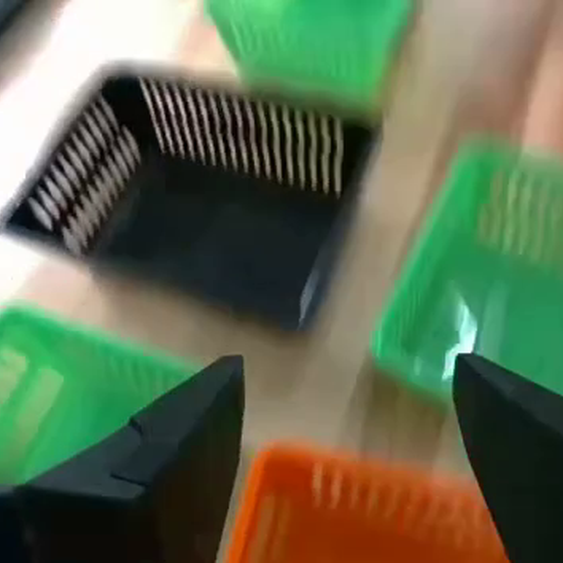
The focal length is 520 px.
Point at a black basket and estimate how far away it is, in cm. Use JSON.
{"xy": [190, 190], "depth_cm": 30.0}
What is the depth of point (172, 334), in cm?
26.2
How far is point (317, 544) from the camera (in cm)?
21.6
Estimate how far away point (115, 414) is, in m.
0.24
